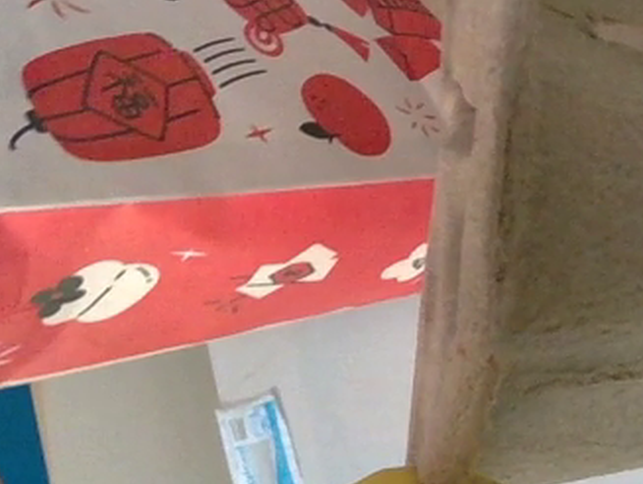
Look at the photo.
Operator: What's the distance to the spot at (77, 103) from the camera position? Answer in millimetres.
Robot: About 238 mm
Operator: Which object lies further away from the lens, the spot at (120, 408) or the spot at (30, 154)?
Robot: The spot at (120, 408)
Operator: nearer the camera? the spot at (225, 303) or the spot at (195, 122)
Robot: The spot at (195, 122)
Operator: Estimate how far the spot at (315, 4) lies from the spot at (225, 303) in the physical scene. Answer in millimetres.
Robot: About 128 mm
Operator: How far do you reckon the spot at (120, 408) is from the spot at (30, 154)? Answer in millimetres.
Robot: About 508 mm
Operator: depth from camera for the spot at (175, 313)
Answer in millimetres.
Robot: About 303 mm
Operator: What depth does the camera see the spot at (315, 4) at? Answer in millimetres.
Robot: About 323 mm
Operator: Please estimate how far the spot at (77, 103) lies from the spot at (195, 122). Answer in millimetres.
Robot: About 36 mm
